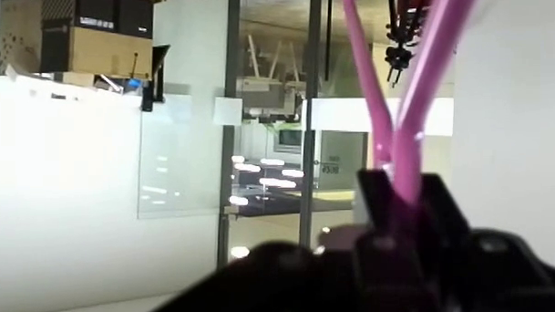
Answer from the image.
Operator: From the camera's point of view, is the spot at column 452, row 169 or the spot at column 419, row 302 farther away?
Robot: The spot at column 452, row 169
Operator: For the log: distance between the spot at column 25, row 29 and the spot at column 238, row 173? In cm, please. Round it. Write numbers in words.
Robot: One hundred eighty-nine centimetres
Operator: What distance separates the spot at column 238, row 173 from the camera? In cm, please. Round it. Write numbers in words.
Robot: Four hundred ninety-nine centimetres
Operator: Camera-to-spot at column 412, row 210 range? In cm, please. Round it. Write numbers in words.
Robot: Fifteen centimetres
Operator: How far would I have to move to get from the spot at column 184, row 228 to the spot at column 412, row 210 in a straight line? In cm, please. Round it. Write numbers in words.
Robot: Four hundred eighty centimetres
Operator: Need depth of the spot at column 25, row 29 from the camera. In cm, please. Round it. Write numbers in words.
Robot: Three hundred seventy-one centimetres
